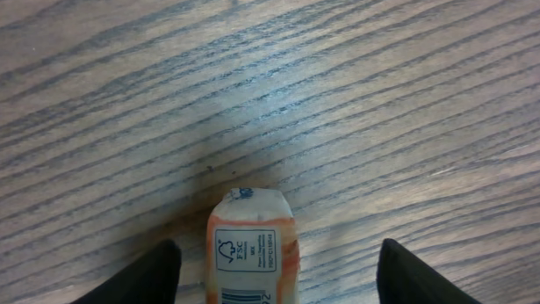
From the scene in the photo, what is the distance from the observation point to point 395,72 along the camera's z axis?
135mm

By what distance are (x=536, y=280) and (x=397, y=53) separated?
0.434ft

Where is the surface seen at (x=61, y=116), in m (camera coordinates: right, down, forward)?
(-0.087, -0.015, 0.120)

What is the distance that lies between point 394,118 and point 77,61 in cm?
14.3

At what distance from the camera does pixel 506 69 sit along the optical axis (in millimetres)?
141

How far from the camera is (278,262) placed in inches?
2.91

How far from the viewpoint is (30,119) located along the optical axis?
119 mm

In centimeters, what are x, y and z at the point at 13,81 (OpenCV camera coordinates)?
(-10.6, -2.9, 11.9)

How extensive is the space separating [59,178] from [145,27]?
74 millimetres

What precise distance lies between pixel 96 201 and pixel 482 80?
189mm

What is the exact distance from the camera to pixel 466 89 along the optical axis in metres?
0.138

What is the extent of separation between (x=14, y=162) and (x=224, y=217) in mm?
102

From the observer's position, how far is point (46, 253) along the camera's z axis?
11.7 cm

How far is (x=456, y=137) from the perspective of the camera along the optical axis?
0.448ft

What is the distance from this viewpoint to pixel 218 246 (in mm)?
74

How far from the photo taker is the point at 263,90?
0.128 meters

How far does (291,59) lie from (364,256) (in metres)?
0.097

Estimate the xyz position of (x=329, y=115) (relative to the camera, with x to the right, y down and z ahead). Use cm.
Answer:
(2.8, -1.7, 13.1)
